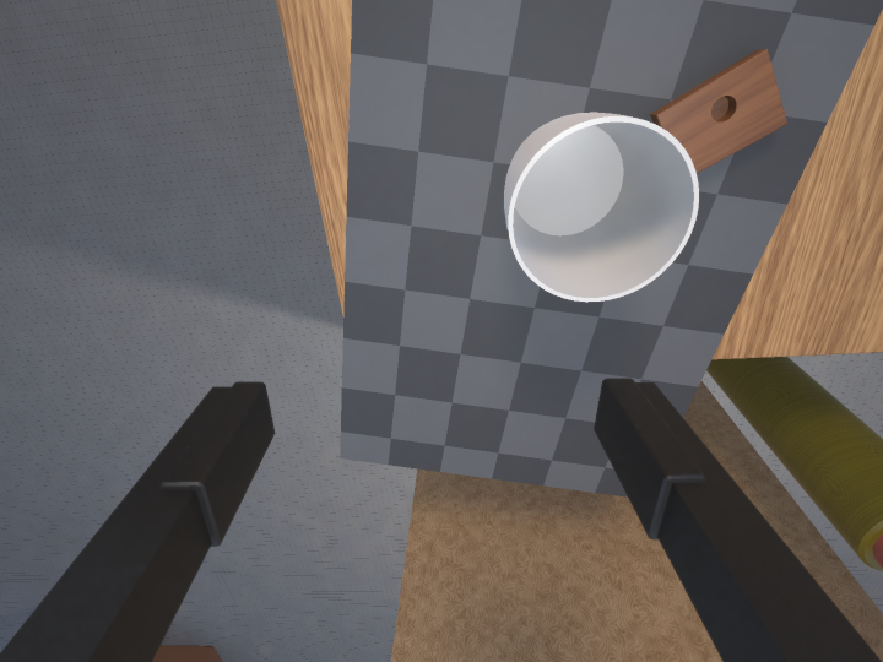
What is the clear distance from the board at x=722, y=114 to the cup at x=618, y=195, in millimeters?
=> 21
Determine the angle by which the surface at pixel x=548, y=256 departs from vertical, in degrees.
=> 4
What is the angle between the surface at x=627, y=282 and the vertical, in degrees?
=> 1
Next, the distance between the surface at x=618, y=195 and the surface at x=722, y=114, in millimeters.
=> 71
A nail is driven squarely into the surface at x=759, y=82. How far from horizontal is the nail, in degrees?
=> 90
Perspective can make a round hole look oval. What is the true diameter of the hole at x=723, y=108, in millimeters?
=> 14
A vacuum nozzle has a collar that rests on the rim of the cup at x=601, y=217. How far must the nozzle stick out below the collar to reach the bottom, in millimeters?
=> 88
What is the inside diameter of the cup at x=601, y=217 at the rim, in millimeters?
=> 81
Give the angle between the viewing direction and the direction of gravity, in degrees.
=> 29
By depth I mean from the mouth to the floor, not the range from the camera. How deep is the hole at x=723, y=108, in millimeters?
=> 9
